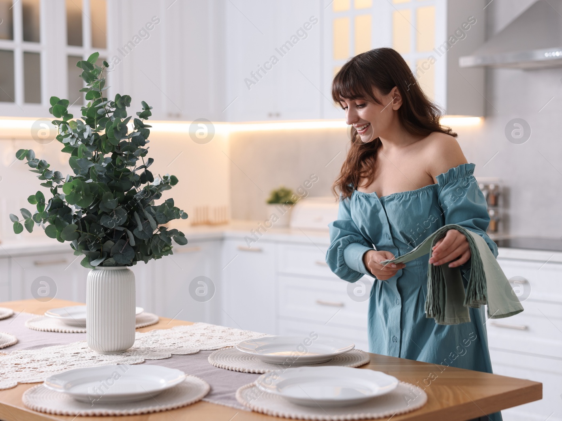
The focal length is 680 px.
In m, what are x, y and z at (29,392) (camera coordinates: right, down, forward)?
(-0.43, 0.31, 1.17)

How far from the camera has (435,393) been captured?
1.15 m

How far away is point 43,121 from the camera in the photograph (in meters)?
3.66

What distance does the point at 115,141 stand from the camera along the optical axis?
4.70 ft

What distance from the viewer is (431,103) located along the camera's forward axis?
5.99 feet

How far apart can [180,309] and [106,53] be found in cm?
150

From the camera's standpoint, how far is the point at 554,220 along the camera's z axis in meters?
3.26

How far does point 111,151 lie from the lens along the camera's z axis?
1.47 meters

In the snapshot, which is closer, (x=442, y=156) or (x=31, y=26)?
(x=442, y=156)

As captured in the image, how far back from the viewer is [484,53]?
10.0 feet

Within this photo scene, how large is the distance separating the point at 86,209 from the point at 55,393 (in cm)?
43

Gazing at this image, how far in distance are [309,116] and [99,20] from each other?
1.27m

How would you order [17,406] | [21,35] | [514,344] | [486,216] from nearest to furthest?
[17,406] < [486,216] < [514,344] < [21,35]

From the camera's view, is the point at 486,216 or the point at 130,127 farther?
the point at 130,127

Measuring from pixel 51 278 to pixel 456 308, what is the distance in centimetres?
243

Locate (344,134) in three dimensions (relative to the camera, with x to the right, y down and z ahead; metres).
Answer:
(0.38, -0.45, 4.04)

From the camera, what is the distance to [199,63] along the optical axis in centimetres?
418

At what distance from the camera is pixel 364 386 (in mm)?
1125

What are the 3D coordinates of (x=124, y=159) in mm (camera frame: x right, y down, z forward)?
(-337, -110, 1463)

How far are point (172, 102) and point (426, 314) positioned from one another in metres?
2.91

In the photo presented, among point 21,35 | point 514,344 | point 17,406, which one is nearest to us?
point 17,406

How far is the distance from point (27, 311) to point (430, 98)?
216 cm
